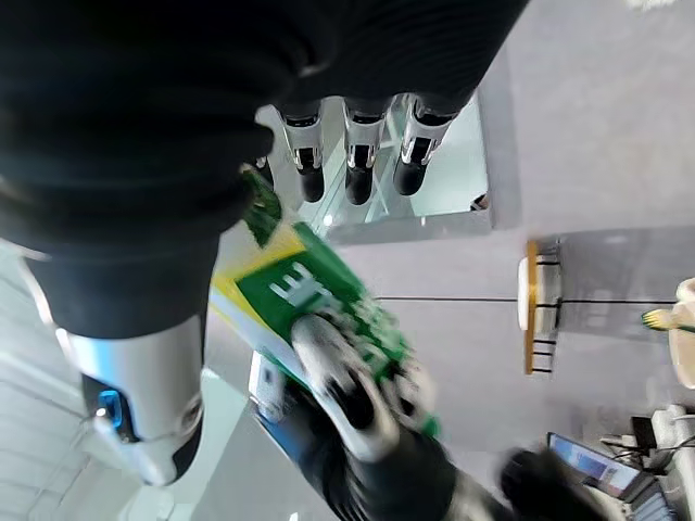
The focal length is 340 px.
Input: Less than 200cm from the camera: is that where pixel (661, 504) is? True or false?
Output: True
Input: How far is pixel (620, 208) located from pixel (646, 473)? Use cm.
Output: The 3D distance between pixel (620, 208) and pixel (646, 473) comes to 69.6cm.
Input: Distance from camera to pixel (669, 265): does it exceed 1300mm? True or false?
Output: False
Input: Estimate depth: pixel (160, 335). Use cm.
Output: From where the picture was taken, pixel (160, 335) is about 9.2cm away.
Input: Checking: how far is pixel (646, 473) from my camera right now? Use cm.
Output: Pixel (646, 473) sits 79.8cm from the camera.
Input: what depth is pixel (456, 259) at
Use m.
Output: Pixel (456, 259) is at a depth of 0.744m.
